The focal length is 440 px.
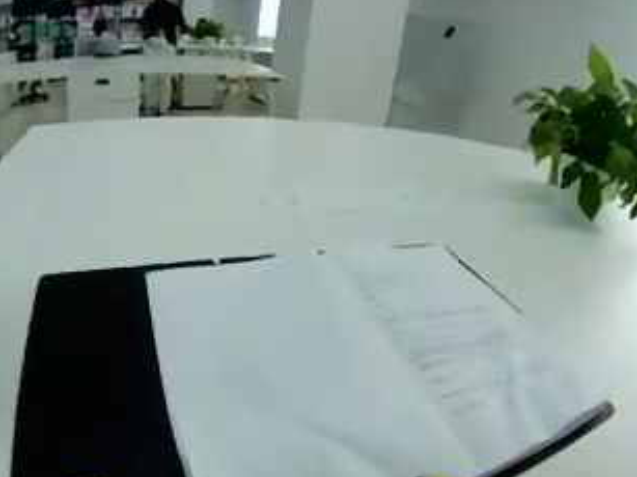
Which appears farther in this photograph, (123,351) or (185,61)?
(185,61)

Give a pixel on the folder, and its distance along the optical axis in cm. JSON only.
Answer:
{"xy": [84, 393], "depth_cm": 26.2}

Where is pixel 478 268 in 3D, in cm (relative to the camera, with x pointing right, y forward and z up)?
(20.9, 54.2, -3.5)

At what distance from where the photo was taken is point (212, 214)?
555 millimetres

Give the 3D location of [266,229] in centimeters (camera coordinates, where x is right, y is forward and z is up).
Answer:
(-6.4, 53.6, 1.2)

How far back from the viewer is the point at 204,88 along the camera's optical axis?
184.66 inches

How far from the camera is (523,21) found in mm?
2615

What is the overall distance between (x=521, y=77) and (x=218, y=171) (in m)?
2.763

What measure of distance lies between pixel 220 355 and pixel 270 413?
6.9cm

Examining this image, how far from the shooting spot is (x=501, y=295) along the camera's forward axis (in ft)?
1.609

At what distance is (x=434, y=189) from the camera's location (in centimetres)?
80.6

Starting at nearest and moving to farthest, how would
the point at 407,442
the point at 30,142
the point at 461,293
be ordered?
the point at 407,442
the point at 461,293
the point at 30,142

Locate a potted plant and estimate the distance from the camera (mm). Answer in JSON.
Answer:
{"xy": [602, 144], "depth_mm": 775}

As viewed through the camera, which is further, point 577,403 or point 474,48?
point 474,48

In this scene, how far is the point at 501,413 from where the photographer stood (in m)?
0.300

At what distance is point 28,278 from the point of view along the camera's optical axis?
1.202 feet

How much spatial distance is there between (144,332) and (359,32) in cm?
294.0

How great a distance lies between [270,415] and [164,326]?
0.126 meters

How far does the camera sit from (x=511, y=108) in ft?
9.204
